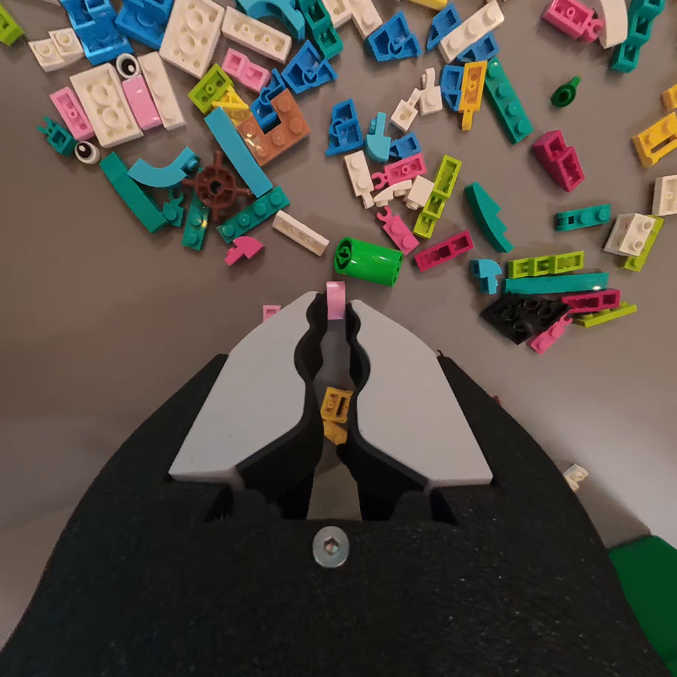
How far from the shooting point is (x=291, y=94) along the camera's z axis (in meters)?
0.122

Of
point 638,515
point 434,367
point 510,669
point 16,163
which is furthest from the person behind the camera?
point 638,515

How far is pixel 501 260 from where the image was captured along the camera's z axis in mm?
146

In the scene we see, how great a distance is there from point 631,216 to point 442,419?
13.7cm

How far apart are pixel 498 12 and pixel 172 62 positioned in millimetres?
122

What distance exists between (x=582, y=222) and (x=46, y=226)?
229mm

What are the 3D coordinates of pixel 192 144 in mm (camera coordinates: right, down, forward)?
(-59, -79, 125)

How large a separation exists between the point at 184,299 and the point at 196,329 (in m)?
0.015

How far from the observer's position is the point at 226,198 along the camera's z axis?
12.6cm

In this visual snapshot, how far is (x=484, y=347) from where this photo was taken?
158mm

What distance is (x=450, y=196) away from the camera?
0.137m

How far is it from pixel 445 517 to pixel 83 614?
5.7 cm

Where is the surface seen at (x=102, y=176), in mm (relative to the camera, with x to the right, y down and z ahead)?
(-96, -67, 127)

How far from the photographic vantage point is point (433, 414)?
78 millimetres

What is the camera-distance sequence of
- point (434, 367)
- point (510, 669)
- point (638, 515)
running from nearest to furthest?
point (510, 669), point (434, 367), point (638, 515)

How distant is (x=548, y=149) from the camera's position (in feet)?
0.418

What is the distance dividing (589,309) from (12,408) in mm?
275

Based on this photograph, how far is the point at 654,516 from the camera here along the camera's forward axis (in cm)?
19.4

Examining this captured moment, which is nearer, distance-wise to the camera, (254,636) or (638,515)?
(254,636)

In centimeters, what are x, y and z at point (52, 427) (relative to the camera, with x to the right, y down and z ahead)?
(-14.0, 4.3, 15.6)

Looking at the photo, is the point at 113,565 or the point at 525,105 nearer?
the point at 113,565

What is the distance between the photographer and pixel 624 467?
18.3 centimetres
